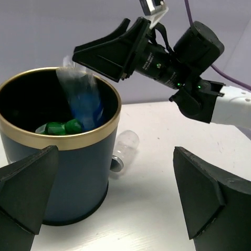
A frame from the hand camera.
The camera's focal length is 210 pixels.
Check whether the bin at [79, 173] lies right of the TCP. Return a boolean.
False

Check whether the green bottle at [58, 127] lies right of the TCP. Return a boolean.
False

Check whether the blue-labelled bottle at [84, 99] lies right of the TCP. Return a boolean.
False

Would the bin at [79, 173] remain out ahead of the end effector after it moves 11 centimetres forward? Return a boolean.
False

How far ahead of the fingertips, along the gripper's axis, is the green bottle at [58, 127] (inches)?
7.4

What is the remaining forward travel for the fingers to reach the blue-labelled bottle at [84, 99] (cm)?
21.2

